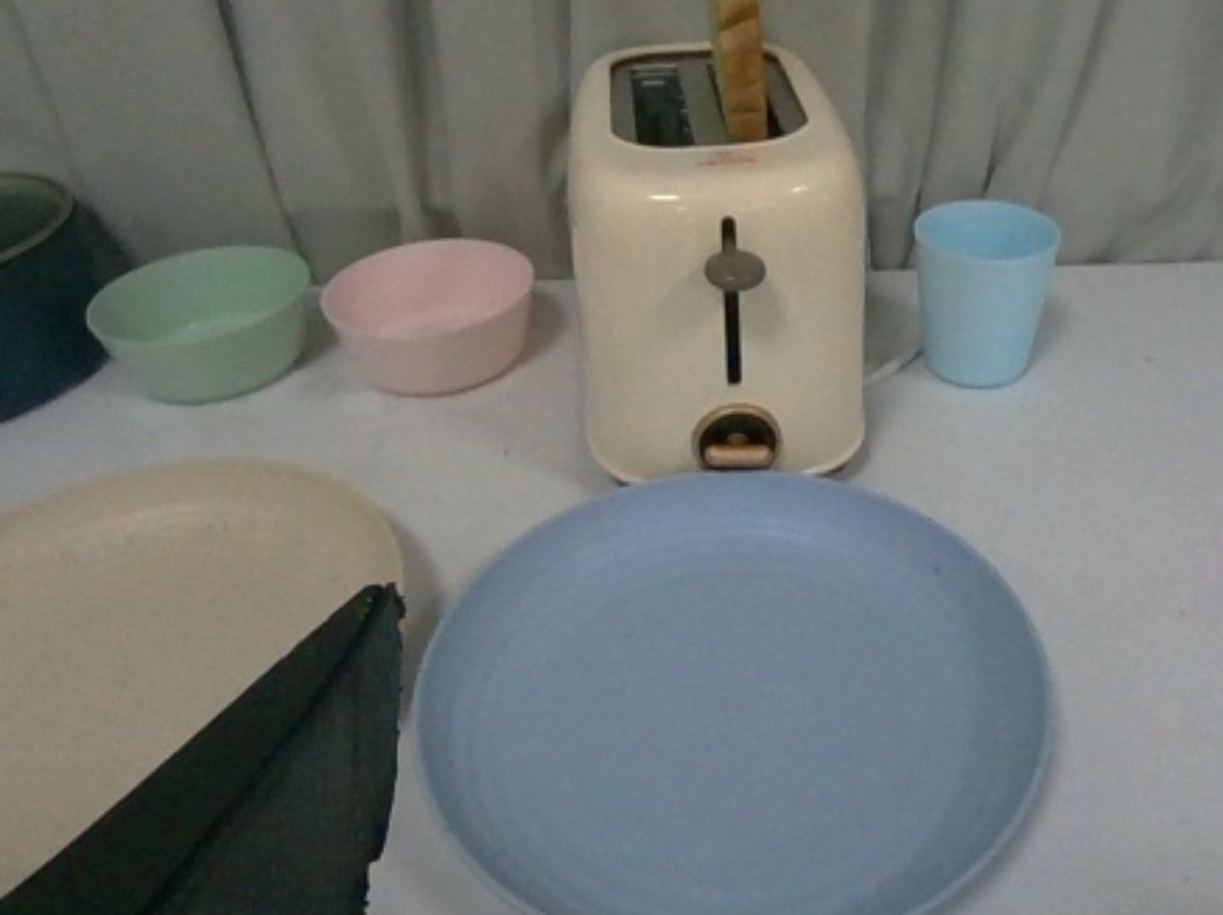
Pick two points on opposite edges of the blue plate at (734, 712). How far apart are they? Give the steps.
Actual size ≈ 22.0 cm
Opposite edges: (415, 720), (1048, 720)
Apparent size = 1048 - 415 = 633 px
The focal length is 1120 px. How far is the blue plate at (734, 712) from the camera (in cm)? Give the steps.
Distance from the camera = focal length * actual size / apparent size = 1120 * 22.0 / 633 = 38.9 cm
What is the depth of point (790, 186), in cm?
46.1
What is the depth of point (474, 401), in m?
0.607
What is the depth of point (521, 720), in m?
0.407
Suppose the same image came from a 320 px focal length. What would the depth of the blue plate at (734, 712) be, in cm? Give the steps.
Distance from the camera = focal length * actual size / apparent size = 320 * 22.0 / 633 = 11.1 cm
